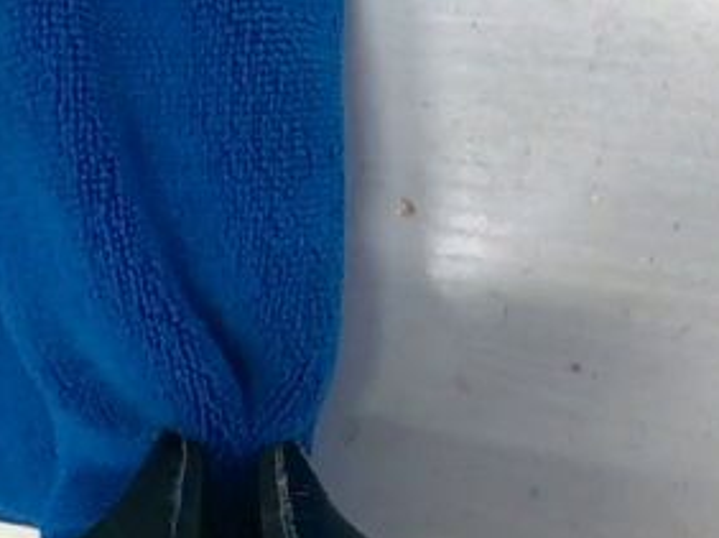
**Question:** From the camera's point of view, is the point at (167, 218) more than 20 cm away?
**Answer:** No.

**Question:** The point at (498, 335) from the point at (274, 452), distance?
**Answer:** 3.6 cm.

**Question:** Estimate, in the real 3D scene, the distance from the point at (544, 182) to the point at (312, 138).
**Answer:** 3.1 cm.

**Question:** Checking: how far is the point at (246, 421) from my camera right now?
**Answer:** 13.8 cm.

